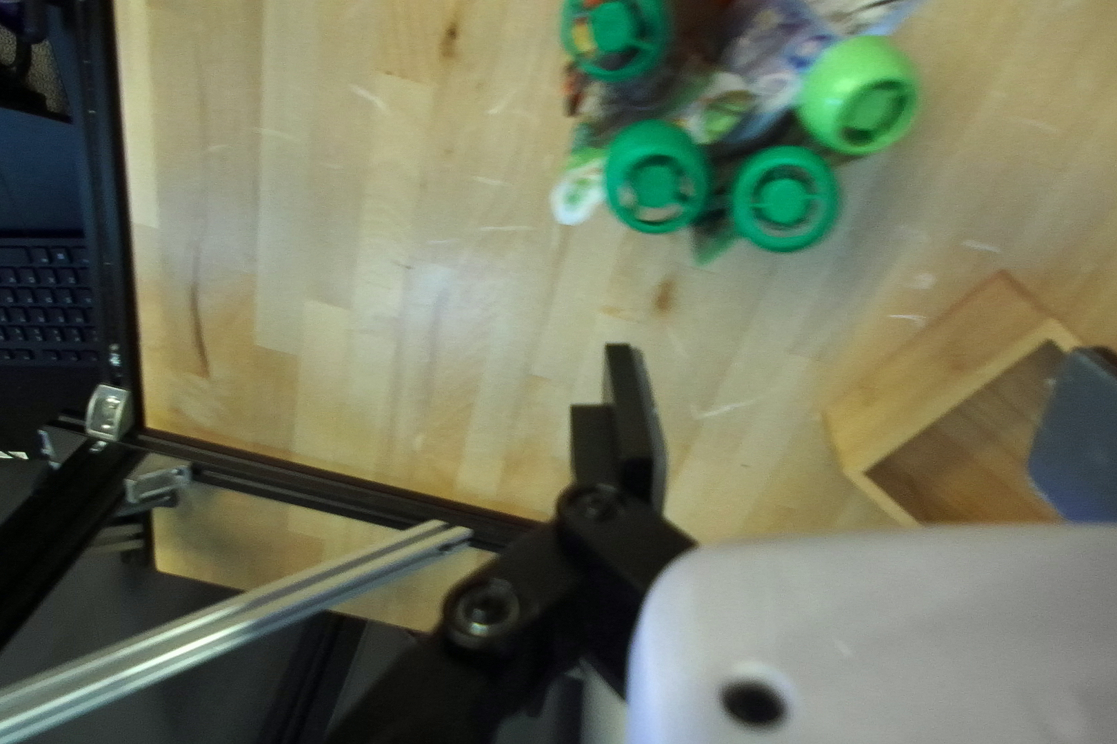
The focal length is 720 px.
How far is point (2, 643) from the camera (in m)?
0.376
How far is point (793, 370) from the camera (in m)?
0.430
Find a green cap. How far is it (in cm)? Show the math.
Position in the image: (656, 174)
Opposite edges: (605, 176), (710, 176)
Size in the image = 710 − 605 = 105 px
True size ≈ 3.1 cm
Distance from the camera = focal length × true size / size in the image = 720 × 3.1 / 105 = 21.3 cm
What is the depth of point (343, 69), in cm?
35.8
